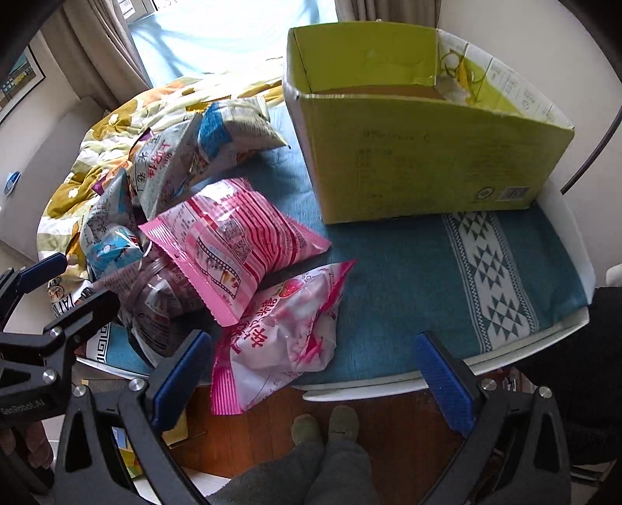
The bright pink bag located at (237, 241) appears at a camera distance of 6 in.
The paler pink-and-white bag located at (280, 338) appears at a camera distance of 5 in.
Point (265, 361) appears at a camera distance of 5 in.
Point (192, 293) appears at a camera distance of 6 in.
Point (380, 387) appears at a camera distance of 6 in.
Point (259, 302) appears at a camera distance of 6 in.
